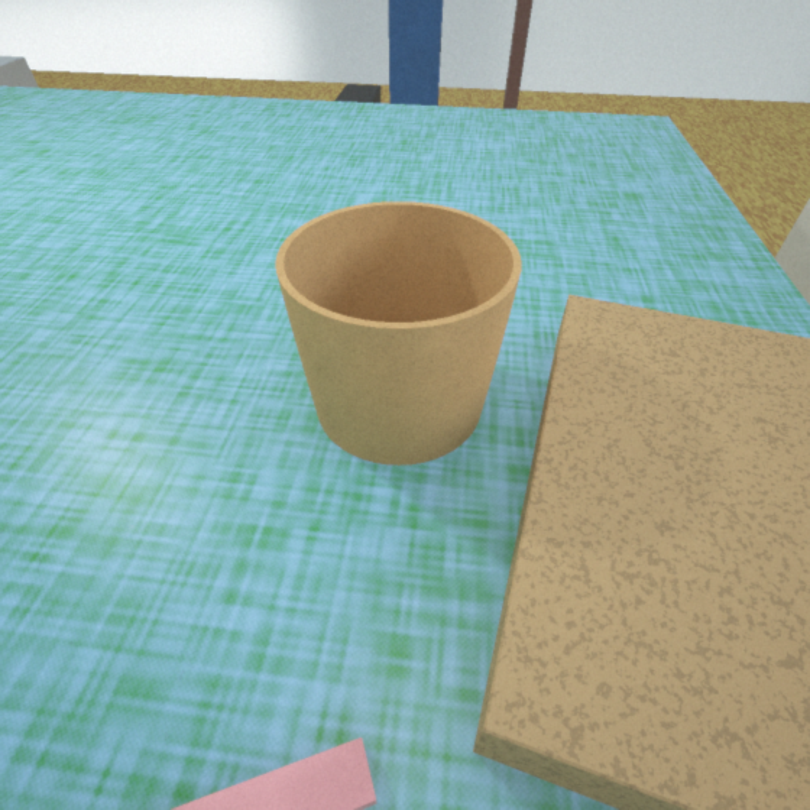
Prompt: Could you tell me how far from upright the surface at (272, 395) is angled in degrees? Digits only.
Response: 90

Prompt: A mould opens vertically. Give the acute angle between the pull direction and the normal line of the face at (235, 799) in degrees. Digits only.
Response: 0

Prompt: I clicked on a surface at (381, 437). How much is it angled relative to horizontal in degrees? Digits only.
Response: 85

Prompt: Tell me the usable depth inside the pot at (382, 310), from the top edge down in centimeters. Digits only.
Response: 9

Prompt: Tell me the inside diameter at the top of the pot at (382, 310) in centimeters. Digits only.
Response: 10

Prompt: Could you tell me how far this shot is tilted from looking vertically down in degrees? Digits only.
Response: 44

